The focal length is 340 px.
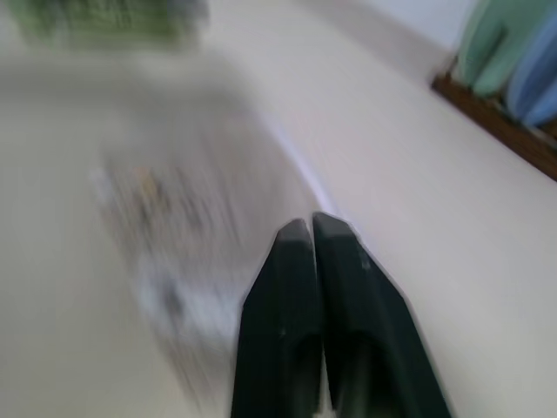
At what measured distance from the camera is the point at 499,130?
38.6cm

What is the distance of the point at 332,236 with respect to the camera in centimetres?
7.6

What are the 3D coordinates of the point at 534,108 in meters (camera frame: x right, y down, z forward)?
(0.284, -0.109, 0.370)

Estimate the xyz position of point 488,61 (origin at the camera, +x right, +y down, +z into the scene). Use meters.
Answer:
(0.244, -0.167, 0.386)

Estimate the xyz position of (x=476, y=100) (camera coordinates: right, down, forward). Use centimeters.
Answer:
(24.1, -12.8, 40.5)

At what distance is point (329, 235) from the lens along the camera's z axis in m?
0.08

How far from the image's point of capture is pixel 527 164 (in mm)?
360

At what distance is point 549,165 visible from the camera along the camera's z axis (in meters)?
0.35

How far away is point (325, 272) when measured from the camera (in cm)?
7.0

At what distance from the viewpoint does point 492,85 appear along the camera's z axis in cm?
38.9

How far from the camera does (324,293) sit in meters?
0.07

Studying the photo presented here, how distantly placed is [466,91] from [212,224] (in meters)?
0.37

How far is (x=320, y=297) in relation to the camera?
6.5 centimetres

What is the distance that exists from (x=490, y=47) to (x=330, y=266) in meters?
0.43

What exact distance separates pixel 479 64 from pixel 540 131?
0.10 m
